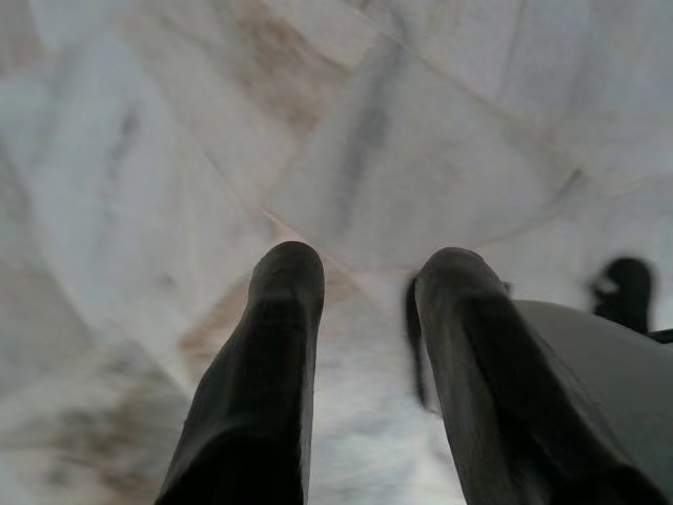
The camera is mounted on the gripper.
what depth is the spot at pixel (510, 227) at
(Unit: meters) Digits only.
0.610
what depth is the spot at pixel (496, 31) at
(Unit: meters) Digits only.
0.601
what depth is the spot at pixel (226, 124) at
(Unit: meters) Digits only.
0.638
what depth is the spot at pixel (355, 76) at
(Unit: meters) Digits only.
0.619
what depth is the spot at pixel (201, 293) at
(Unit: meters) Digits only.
0.653
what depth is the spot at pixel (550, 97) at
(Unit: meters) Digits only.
0.598
